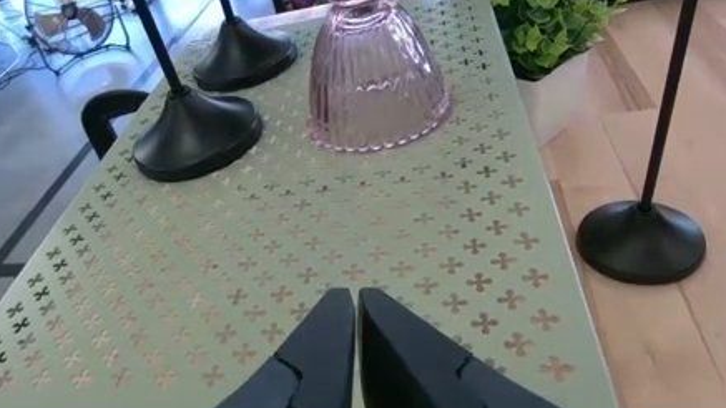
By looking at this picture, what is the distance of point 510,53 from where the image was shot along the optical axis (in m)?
0.386

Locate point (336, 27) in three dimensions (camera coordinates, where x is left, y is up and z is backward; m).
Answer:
(0.012, 0.077, -0.237)

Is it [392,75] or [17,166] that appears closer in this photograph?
[392,75]

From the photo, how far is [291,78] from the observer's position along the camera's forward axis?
0.325 metres

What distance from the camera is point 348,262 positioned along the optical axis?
0.617 ft

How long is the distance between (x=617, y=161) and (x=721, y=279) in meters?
0.126

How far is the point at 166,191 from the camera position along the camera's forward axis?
0.249 meters

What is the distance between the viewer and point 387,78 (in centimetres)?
23.8

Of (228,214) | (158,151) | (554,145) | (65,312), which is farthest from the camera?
(554,145)

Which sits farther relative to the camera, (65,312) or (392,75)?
(392,75)

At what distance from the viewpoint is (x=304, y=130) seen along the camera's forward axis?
27.1 centimetres

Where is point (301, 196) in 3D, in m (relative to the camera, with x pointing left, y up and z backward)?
(0.026, 0.003, -0.225)

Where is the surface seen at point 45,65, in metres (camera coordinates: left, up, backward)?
(2.307, 1.013, -3.708)

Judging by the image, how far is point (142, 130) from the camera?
0.308 meters

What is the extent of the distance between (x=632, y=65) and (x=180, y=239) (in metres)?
0.473

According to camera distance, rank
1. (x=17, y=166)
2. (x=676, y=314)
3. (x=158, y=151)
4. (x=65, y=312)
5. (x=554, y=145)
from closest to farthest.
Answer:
(x=65, y=312) < (x=158, y=151) < (x=676, y=314) < (x=554, y=145) < (x=17, y=166)

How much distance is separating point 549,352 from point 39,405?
15.8 cm

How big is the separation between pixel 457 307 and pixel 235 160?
14.2 cm

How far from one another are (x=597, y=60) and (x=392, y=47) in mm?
385

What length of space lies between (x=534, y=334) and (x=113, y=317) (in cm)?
14.2

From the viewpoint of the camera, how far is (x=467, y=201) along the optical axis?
203 mm

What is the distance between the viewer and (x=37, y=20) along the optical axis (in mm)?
3389

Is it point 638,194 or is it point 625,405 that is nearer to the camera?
point 625,405
